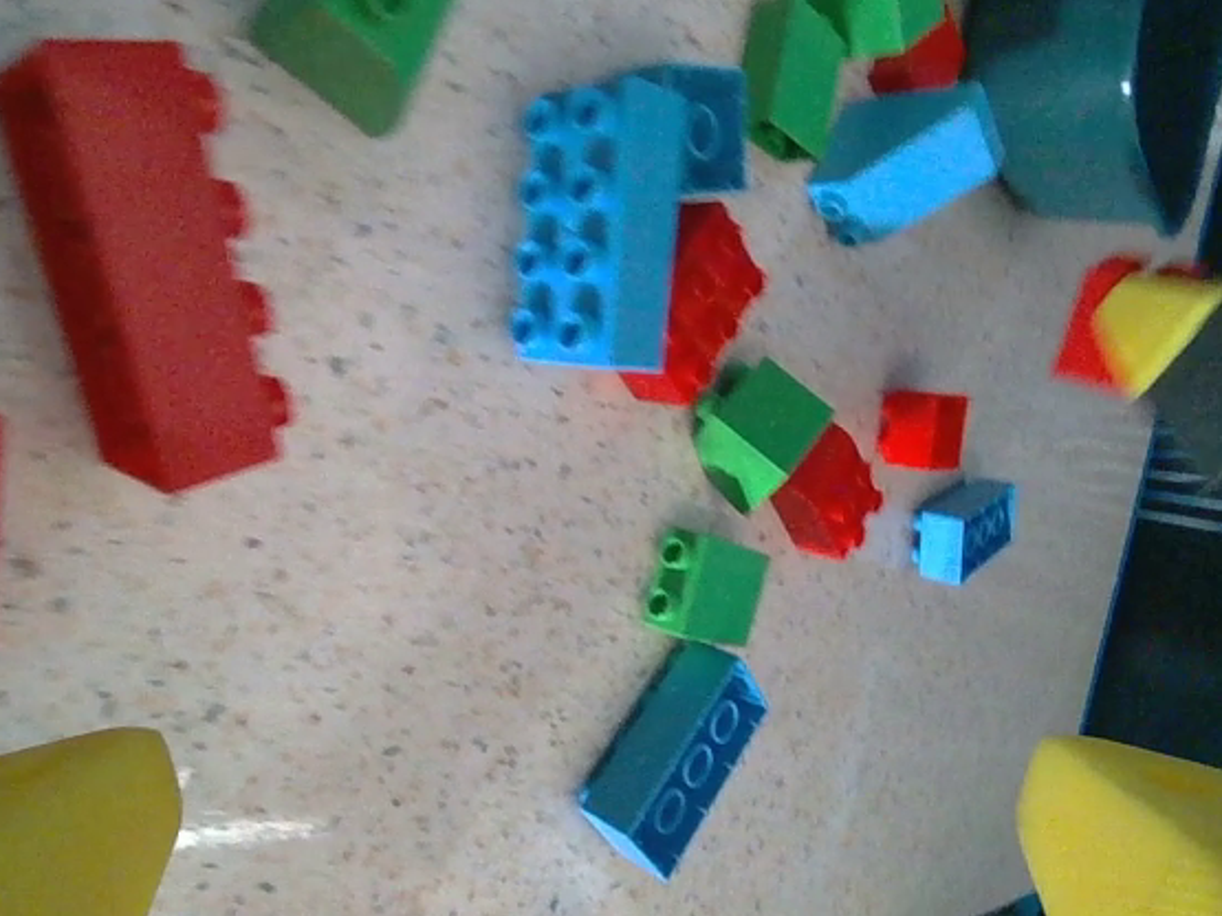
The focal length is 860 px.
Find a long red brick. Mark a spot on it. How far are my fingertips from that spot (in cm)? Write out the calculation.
Where the fingertips would meet: at (595, 776), depth ≈ 9.3 cm
Long red brick: at (144, 265), depth ≈ 12.0 cm
Ahead = object depth - fingertip depth = 12.0 - 9.3 = 2.7 cm
Right of the fingertips ≈ -6.3 cm
Down from the fingertips ≈ -6.2 cm
Total distance = √(ahead² + right² + down²) = √(2.7² + (-6.3)² + (-6.2)²) = 9.2 cm
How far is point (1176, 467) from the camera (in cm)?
74.1
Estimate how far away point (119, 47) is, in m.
0.114
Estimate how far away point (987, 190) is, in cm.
39.9
